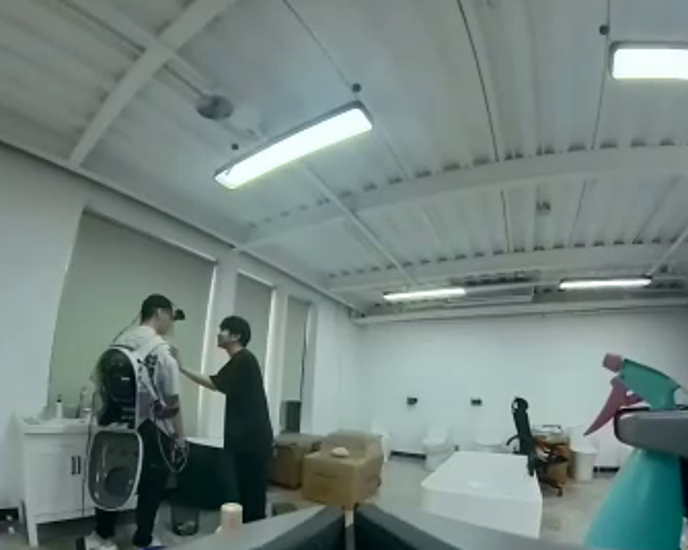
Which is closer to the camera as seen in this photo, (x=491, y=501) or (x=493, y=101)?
(x=491, y=501)

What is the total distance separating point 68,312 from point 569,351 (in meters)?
5.82

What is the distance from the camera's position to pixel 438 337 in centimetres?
469.5

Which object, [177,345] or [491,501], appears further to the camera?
[177,345]

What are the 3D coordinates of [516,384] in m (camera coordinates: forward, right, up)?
(3.989, 2.549, -1.514)

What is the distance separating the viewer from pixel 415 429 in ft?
14.21

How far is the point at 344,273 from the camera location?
15.084ft

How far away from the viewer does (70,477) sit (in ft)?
4.20

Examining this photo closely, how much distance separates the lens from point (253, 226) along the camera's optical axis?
3.39 m

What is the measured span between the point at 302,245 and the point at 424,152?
76.25 inches

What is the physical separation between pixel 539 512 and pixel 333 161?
2707mm

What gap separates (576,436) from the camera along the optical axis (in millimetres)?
3349

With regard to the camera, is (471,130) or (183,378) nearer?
(471,130)

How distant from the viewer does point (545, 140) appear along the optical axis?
1952 mm

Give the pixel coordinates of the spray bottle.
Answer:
[639, 481]

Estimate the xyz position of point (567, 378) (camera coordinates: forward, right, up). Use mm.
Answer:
(3713, 3239, -1345)

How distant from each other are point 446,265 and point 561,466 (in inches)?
113.90

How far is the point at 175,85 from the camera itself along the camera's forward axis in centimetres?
171.1
